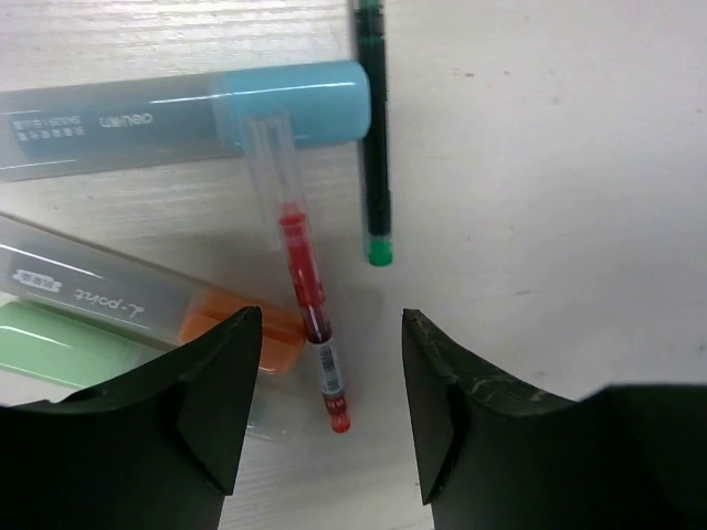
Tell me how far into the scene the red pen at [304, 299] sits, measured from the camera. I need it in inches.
Roughly 6.0 in

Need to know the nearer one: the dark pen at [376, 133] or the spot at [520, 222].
The dark pen at [376, 133]

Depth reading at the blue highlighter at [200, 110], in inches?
Roughly 4.8 in

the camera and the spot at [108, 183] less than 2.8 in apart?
Nope

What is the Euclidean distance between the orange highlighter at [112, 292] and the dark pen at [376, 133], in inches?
Roughly 4.0 in

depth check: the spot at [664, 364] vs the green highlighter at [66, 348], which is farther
The spot at [664, 364]

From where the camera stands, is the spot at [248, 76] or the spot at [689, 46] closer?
The spot at [248, 76]

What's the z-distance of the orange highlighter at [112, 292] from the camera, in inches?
Roughly 5.6 in

